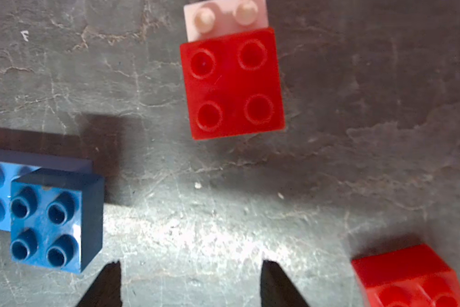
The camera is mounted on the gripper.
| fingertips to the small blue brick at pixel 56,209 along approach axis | 2.9cm. |
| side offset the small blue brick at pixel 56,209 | Left by 5.2cm. |
